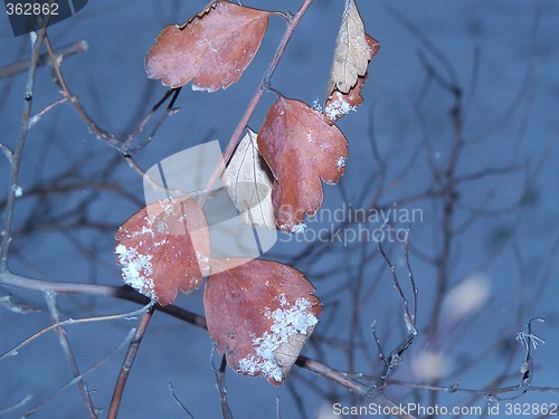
Operator: Checking: how far is the pale beige leaf located at (250, 183) from my camera right now in meters? Roughly is fine. Answer in JSON.
Robot: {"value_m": 0.20}
Operator: Does the red-brown leaf located at (300, 159) fit in 0.03 meters of space side to side? Answer in JSON.
Robot: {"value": true}
